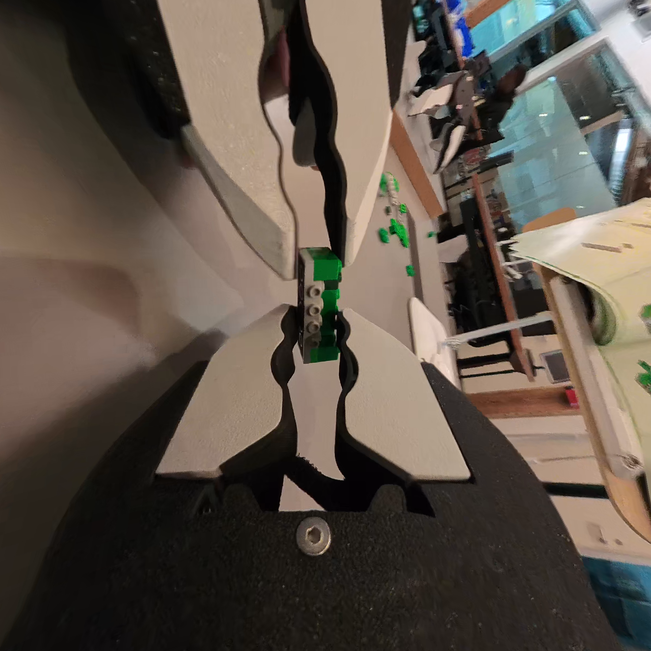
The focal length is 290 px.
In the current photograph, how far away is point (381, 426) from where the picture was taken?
7.3cm

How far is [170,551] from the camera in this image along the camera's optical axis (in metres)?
0.046

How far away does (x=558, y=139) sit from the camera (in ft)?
13.538

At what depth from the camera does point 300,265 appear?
115 mm

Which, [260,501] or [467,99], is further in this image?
[467,99]

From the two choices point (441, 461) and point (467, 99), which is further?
point (467, 99)

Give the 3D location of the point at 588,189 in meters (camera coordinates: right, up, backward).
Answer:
(3.144, 1.617, -3.678)

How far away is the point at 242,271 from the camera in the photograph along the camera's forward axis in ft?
0.542

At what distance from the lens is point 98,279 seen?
105 millimetres

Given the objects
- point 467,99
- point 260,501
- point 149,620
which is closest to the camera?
point 149,620

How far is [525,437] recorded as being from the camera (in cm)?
304.0

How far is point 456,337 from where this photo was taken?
450 millimetres

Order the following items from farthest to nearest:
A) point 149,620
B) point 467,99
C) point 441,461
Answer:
1. point 467,99
2. point 441,461
3. point 149,620

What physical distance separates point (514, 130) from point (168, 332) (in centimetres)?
600.9

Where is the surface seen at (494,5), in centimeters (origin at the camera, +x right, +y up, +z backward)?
(203.2, 384.2, -372.9)

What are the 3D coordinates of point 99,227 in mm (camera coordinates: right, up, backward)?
(-86, 37, -110)

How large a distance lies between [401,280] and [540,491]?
1.156ft

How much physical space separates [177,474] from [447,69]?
3.437 m

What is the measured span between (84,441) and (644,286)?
417mm

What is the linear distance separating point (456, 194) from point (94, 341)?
5.830 metres

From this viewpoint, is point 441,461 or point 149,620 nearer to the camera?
point 149,620

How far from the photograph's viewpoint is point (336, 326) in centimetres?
12.8

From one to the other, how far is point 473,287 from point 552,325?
0.971m
